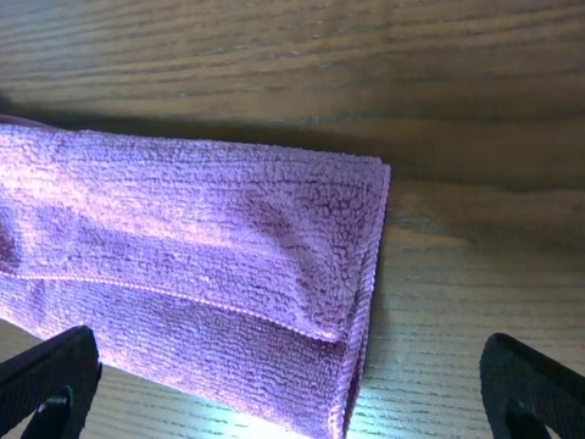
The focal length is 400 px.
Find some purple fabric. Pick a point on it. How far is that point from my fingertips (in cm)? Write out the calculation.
Where the fingertips would meet: pixel (285, 363), depth ≈ 9.5 cm
Purple fabric: pixel (188, 244), depth ≈ 17.0 cm
Ahead = object depth - fingertip depth = 17.0 - 9.5 = 7.5 cm
Right of the fingertips ≈ -4.2 cm
Down from the fingertips ≈ -2.3 cm
Total distance = √(ahead² + right² + down²) = √(7.5² + (-4.2)² + (-2.3)²) = 8.9 cm
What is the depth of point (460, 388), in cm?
14.9
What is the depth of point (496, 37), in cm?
15.0
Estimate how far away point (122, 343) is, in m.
0.167
